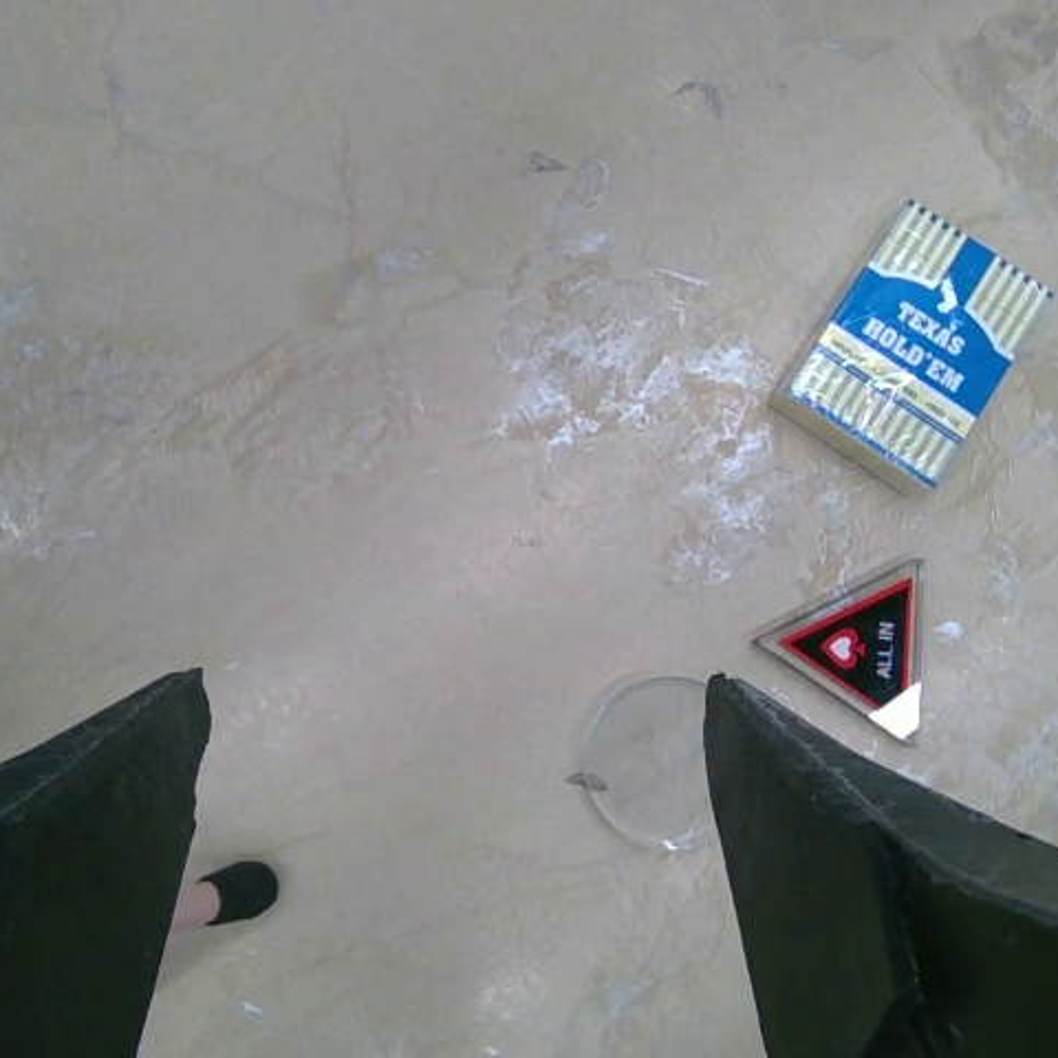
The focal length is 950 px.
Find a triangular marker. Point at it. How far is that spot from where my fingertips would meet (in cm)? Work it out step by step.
Where the fingertips would meet: at (455, 693), depth ~ 14.8 cm
Triangular marker: at (845, 640), depth ~ 35.2 cm
Forward = object depth - fingertip depth = 35.2 - 14.8 = 20.4 cm
Right of the fingertips ~ 13.4 cm
Down from the fingertips ~ 1.4 cm
Straight-line distance = sqrt(forward**2 + right**2 + down**2) = sqrt(20.4**2 + 13.4**2 + 1.4**2) = 24.4 cm
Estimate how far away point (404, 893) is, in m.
0.35
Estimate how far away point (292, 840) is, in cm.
34.8
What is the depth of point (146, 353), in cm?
36.0
